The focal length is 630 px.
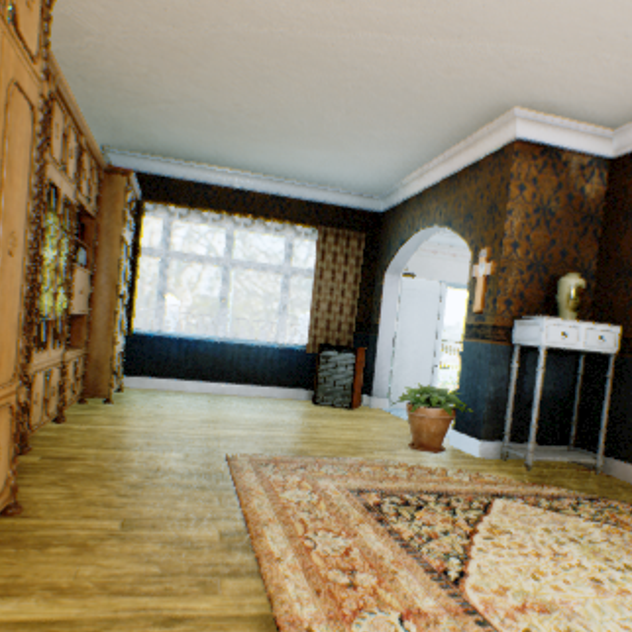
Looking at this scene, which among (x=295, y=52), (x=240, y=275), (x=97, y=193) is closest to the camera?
(x=295, y=52)

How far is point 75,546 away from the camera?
8.87 ft

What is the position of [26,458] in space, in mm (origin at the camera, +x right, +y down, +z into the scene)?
(-1886, 963, 4269)

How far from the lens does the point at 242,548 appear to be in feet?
9.24

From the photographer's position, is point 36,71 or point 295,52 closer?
point 36,71

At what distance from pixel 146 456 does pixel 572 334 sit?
367 cm

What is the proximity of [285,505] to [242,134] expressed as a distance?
5.17 metres

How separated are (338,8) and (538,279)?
2.98 metres

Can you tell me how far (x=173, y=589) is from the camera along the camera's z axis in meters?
2.32

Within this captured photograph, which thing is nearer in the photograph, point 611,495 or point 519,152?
point 611,495

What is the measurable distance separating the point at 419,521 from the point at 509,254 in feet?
10.7

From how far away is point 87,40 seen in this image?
220 inches

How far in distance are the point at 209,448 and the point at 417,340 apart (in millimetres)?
5192

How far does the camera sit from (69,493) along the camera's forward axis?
3.51 m

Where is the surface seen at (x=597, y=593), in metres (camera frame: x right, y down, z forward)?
(1.19, 1.18, 2.45)

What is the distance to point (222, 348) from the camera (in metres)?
9.36

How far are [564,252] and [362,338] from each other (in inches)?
168

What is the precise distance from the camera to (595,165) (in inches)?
238

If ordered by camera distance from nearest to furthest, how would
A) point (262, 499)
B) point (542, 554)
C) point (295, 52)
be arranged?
1. point (542, 554)
2. point (262, 499)
3. point (295, 52)

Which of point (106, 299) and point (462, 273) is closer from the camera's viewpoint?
point (106, 299)

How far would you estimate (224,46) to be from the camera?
5312 millimetres

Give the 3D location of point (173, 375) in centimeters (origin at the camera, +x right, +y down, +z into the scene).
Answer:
(-200, 91, 921)

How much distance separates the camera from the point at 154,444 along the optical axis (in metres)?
5.09
